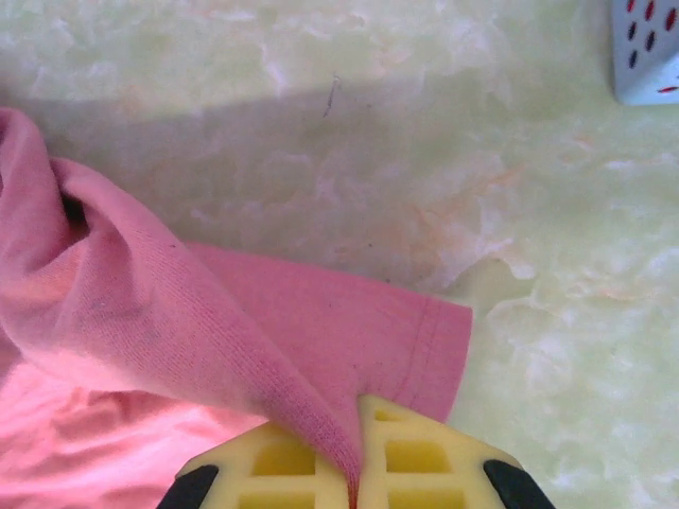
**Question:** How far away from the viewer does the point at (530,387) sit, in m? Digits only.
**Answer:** 0.218

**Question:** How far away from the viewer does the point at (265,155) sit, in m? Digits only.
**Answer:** 0.249

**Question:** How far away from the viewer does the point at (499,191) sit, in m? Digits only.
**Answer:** 0.229

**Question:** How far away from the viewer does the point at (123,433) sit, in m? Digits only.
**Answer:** 0.211

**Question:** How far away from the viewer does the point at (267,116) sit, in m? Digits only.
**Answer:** 0.251

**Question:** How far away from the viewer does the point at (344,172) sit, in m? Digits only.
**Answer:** 0.242

